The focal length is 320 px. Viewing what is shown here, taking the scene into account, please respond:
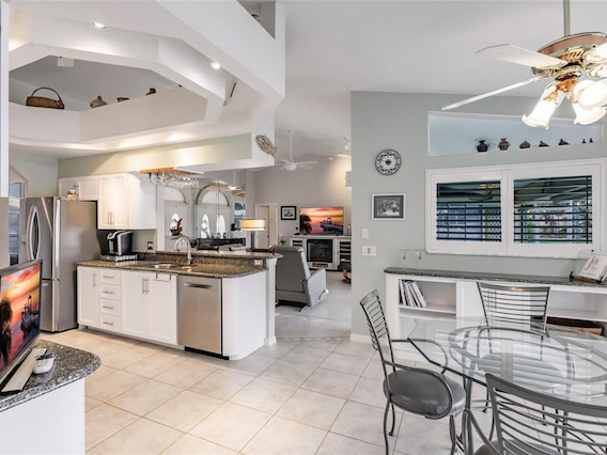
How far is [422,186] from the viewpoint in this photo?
366 centimetres

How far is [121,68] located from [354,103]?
2.78 m

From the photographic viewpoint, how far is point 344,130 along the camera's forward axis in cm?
626

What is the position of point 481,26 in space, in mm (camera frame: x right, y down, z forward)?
(1276, -1447, 2326)

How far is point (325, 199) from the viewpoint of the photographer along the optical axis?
9656 millimetres

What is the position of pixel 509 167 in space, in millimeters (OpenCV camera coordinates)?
(2090, -615, 3295)

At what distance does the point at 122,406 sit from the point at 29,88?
179 inches

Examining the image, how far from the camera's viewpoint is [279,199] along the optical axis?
33.6ft

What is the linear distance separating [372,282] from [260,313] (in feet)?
4.50

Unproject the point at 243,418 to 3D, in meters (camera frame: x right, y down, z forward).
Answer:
(-0.44, 1.38, 2.35)

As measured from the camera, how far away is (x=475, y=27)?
92.3 inches

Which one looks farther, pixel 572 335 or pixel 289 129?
pixel 289 129

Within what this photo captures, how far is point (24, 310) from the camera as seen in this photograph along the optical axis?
1198 mm

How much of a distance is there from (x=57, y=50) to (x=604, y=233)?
15.0 ft

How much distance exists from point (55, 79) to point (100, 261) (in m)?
2.44

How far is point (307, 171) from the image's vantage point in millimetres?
9843

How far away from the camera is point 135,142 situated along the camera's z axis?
13.3ft

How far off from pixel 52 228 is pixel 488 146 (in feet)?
17.2

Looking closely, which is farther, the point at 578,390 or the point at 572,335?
the point at 572,335

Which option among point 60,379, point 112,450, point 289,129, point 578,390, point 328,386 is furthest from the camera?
point 289,129

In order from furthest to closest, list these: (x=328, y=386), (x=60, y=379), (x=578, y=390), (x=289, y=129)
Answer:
(x=289, y=129), (x=328, y=386), (x=578, y=390), (x=60, y=379)

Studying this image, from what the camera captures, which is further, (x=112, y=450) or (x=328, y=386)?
(x=328, y=386)

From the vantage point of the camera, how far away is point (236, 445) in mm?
2053
